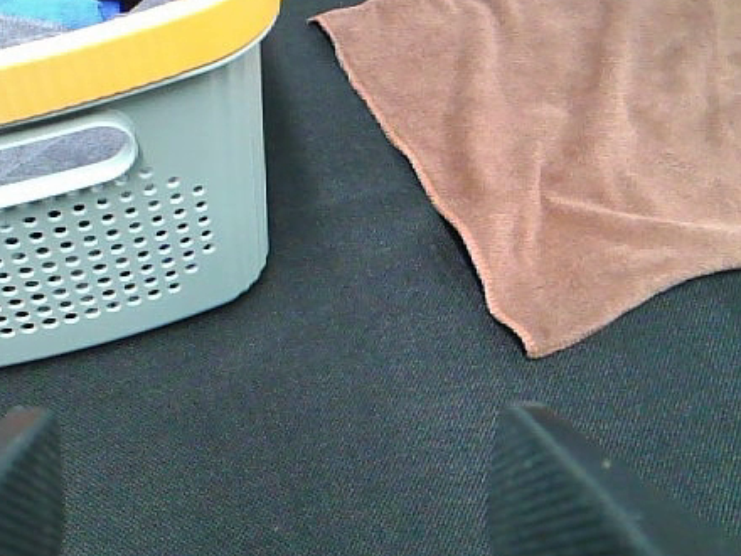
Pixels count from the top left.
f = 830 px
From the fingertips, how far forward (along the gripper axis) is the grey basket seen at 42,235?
About 9 inches
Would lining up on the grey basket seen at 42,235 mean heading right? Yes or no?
No
